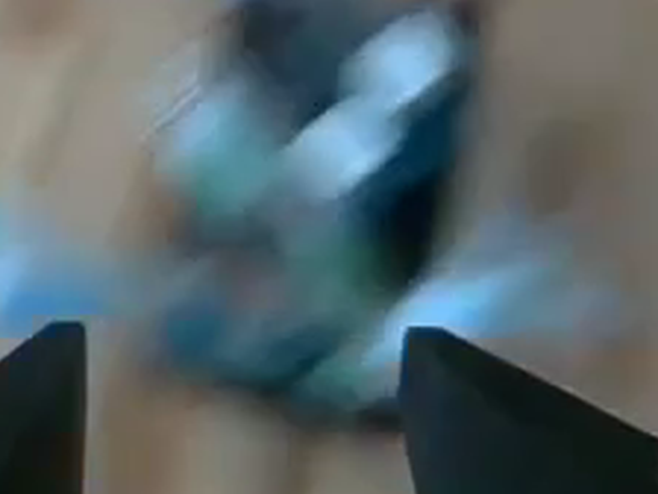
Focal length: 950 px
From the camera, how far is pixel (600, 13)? around 38.7 centimetres
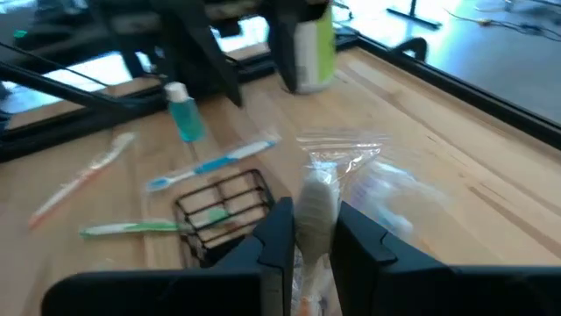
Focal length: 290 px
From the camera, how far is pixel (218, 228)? around 32.1 centimetres
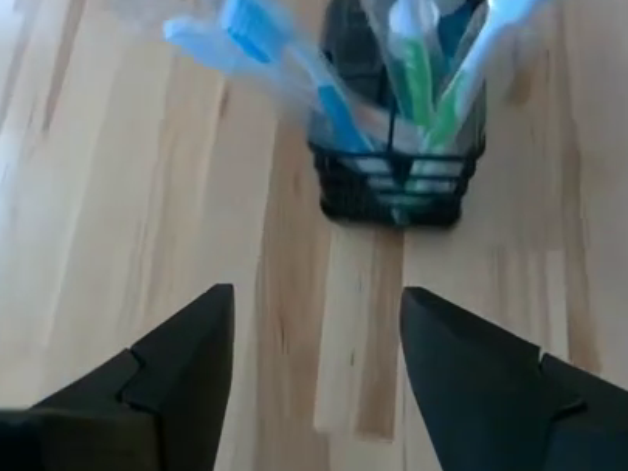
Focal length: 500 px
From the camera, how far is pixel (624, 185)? around 30.1 centimetres
